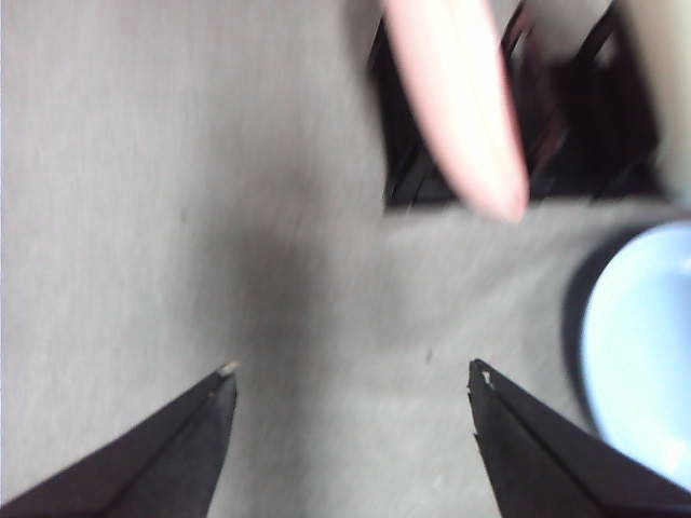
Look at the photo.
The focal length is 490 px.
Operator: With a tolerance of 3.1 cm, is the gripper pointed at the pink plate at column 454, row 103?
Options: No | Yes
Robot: No
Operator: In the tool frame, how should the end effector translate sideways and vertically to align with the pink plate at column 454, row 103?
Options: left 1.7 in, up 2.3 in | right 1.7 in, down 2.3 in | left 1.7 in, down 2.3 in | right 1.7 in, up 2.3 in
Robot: right 1.7 in, up 2.3 in
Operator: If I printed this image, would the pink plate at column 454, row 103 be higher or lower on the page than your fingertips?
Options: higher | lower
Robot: higher
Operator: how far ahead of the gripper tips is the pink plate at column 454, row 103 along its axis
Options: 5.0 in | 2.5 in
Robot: 5.0 in
